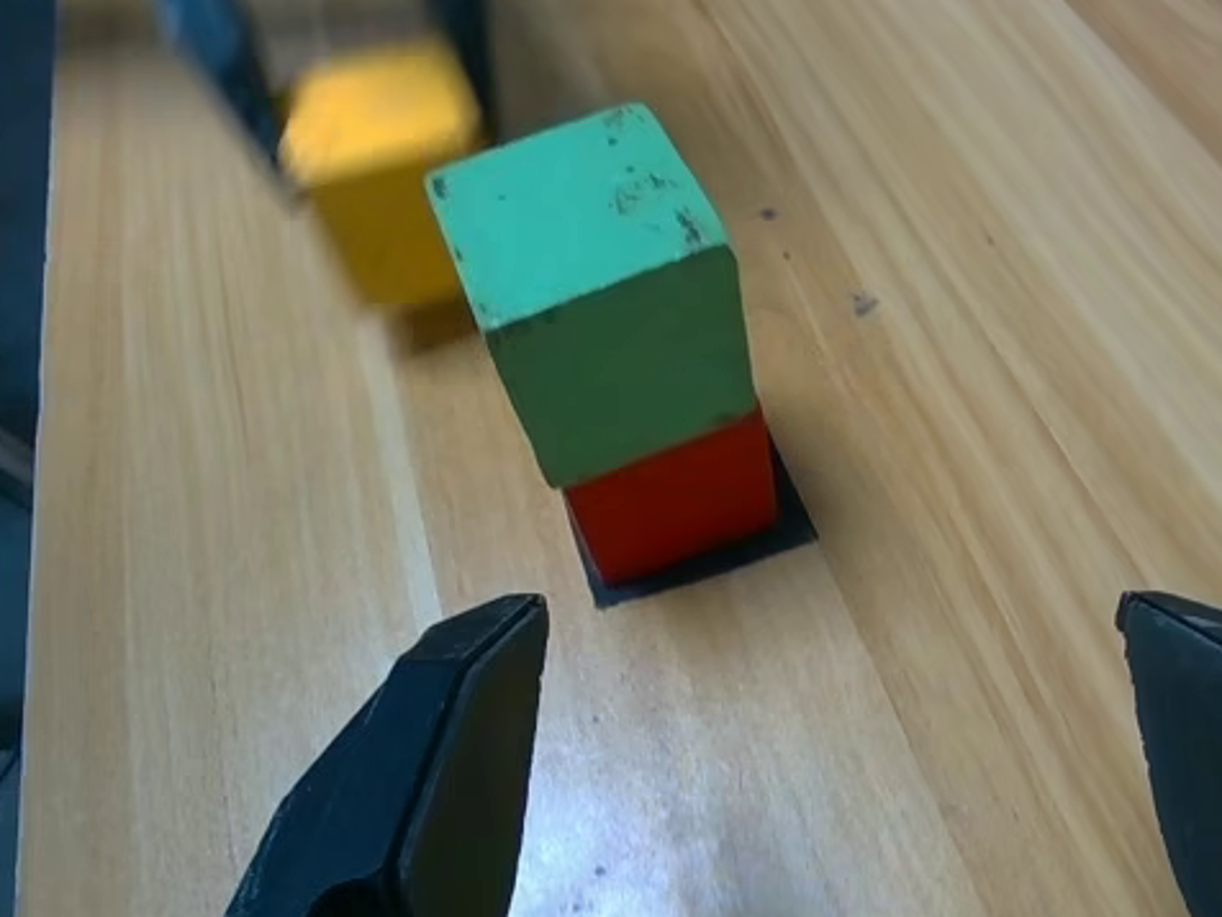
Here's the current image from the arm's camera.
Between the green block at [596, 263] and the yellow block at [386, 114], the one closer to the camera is the green block.
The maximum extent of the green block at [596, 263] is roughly 6 cm.
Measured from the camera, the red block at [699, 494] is 20 cm away.
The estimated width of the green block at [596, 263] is 4 cm.
